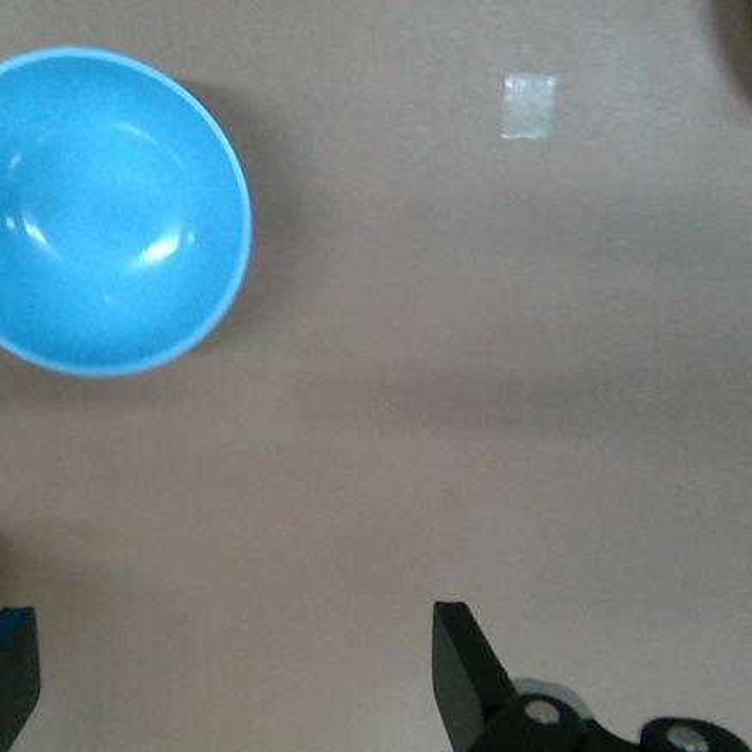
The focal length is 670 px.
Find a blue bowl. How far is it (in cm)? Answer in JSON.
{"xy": [86, 212], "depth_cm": 32.0}
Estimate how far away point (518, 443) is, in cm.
39.3
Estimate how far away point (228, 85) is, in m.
0.32
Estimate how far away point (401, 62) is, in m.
0.32
